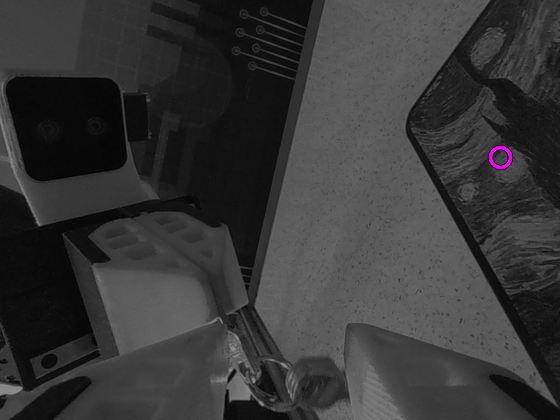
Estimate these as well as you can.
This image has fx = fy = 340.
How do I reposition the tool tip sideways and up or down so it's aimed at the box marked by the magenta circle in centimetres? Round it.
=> 9 cm to the right, 3 cm up
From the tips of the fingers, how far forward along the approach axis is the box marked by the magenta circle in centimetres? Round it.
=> 7 cm
